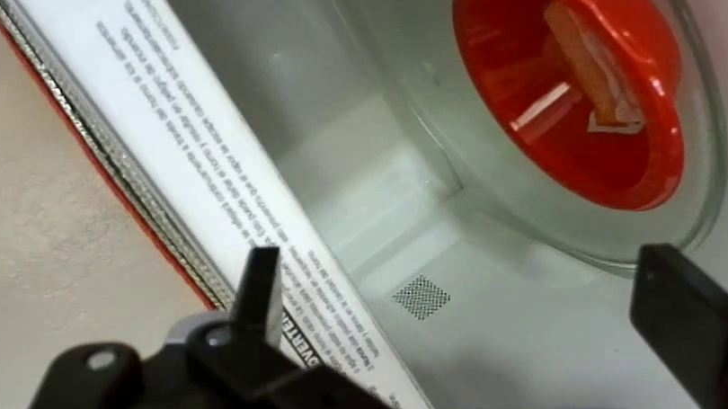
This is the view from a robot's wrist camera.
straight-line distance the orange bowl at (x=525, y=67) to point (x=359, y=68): 13.3 in
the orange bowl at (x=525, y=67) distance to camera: 14.6 in
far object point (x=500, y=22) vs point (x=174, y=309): Point (x=174, y=309)
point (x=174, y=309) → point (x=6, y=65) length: 12.3 in
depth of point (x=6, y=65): 23.9 in
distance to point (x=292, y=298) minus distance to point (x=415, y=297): -16.9 in
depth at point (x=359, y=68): 27.1 in
